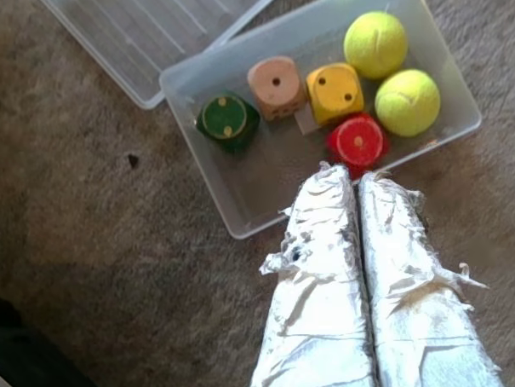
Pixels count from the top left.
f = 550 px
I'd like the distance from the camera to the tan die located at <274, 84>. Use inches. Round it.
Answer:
22 inches
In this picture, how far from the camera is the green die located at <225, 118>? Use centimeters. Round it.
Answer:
55 centimeters
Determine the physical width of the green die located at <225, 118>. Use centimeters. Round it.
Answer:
6 centimeters
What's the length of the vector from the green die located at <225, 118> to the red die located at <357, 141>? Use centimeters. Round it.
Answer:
13 centimeters
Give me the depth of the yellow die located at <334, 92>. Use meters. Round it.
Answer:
0.55 meters
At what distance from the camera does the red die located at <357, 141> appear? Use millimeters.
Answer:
546 millimeters
